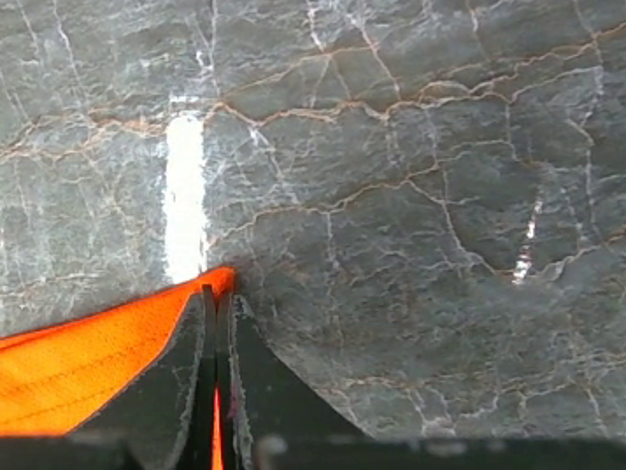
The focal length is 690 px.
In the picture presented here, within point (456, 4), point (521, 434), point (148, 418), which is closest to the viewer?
point (148, 418)

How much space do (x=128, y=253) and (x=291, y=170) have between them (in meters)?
0.043

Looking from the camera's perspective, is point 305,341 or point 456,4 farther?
point 305,341

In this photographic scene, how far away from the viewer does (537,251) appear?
137 millimetres

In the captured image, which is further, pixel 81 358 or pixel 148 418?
pixel 81 358

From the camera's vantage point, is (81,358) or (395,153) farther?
(81,358)

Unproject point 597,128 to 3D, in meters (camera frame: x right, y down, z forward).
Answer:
(0.050, -0.019, 0.128)

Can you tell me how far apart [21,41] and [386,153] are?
3.28 inches

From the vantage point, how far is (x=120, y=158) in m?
0.148

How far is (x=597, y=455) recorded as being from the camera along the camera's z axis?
36 mm

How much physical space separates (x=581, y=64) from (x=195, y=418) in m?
0.091

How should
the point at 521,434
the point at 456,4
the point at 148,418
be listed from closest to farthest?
the point at 148,418
the point at 456,4
the point at 521,434

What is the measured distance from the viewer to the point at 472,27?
127 millimetres

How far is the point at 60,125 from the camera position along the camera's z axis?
148 millimetres

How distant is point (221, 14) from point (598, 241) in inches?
3.30

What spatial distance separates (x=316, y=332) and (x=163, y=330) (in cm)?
3.5

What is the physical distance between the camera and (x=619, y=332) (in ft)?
0.453

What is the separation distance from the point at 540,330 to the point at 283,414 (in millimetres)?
74

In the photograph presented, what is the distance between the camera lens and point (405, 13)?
129 millimetres

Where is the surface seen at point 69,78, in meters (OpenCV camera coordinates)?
(-0.053, -0.035, 0.145)

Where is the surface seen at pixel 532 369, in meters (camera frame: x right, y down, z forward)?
(0.043, 0.027, 0.143)

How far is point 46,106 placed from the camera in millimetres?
148

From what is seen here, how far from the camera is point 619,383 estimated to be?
14.1cm
